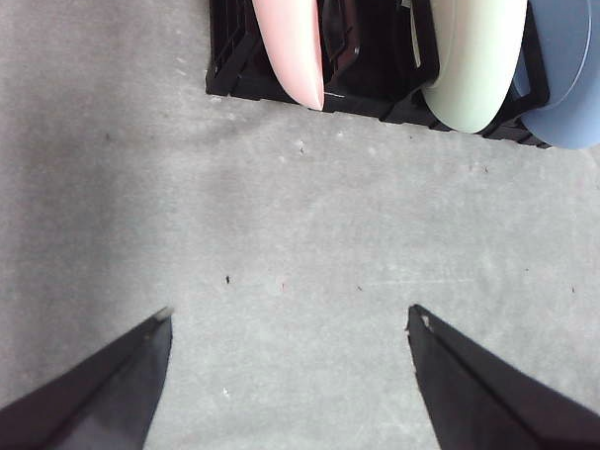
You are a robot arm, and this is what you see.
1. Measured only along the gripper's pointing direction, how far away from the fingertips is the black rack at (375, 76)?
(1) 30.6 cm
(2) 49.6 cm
1
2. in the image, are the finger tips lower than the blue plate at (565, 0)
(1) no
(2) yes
2
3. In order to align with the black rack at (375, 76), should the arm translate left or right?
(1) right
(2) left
1
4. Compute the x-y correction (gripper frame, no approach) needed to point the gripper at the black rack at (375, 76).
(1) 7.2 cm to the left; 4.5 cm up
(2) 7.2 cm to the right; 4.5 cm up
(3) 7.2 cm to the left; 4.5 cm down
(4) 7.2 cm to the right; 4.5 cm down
2
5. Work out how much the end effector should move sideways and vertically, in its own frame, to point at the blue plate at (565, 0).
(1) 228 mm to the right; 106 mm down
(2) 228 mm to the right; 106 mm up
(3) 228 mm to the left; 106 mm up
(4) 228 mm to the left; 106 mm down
2
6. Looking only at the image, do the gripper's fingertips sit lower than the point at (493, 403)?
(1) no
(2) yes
1
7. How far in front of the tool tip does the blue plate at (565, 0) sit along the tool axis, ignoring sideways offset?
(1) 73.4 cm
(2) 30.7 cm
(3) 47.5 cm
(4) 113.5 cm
2
